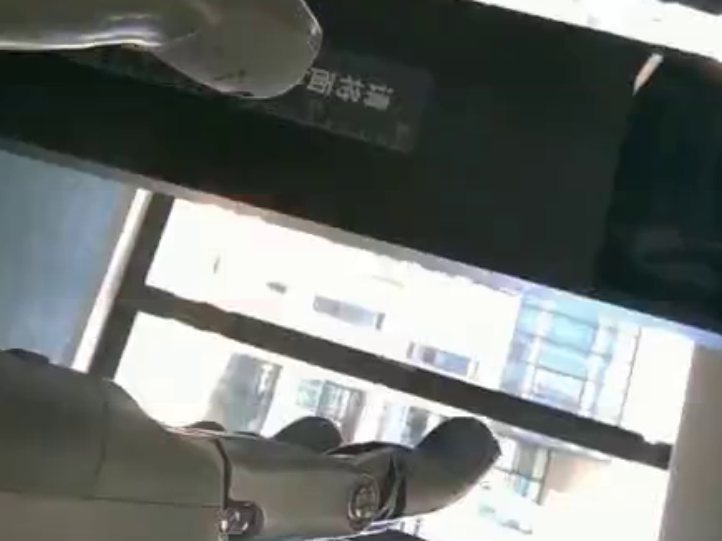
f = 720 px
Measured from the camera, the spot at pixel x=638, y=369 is 2.55 m away.
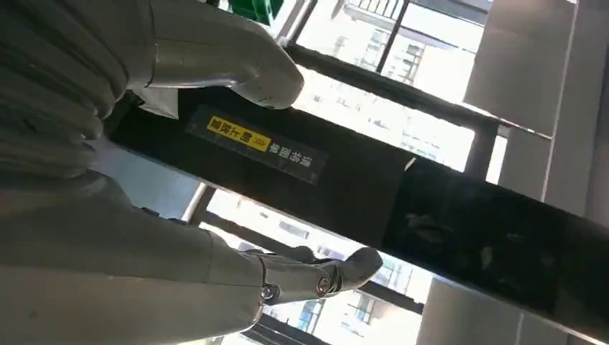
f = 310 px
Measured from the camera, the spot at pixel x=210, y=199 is 2.63 m away.
